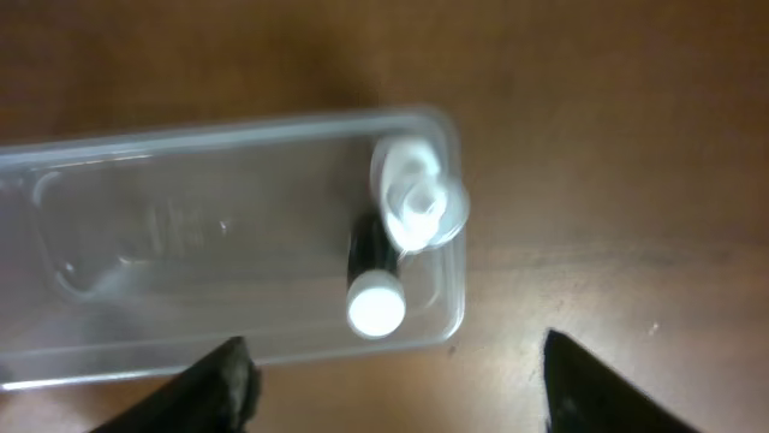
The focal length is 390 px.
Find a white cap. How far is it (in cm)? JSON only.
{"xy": [375, 295], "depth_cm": 20.0}
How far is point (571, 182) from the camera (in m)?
0.309
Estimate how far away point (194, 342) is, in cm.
32.4
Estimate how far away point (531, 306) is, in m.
0.332
